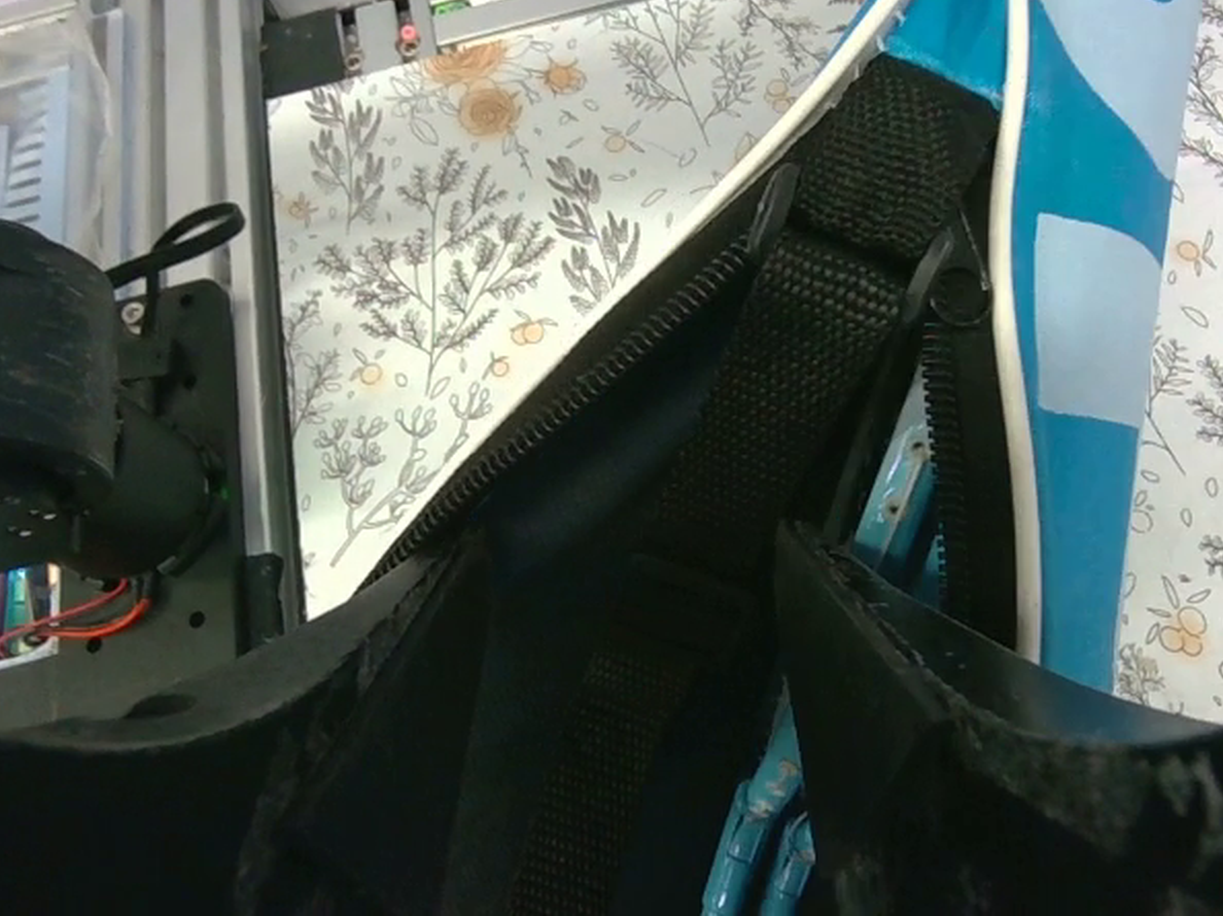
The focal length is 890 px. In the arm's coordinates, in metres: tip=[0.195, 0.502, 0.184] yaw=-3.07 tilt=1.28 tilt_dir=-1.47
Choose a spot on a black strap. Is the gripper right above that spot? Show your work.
Black strap: at (890, 155)
Going straight down, the gripper lands at: (629, 541)
Offset right in the image ≈ 0.038 m
Offset up in the image ≈ 0.031 m
Image right, in the arm's axes = (cos(yaw), sin(yaw)) = (cos(-3.07), sin(-3.07)) = (-0.997, -0.072)
Image up, in the arm's axes = (-sin(yaw), cos(yaw)) = (0.072, -0.997)
Move = offset right * image right + offset up * image up = 0.038 * (-0.997, -0.072) + 0.031 * (0.072, -0.997) = (-0.036, -0.034) m
Goal = tip + move = (0.195, 0.502) + (-0.036, -0.034) = (0.159, 0.468) m
Length of the move = sqrt((-0.036)^2 + (-0.034)^2) = 0.050 m
Lined up (within 0.02 m)? 0.050 >= 0.02, so no
